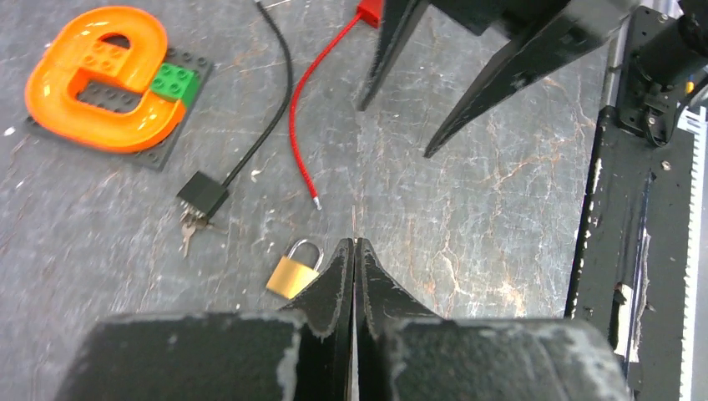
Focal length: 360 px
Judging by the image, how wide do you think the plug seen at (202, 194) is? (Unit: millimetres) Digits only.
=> 35
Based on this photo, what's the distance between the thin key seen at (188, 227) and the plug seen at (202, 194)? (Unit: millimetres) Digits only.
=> 34
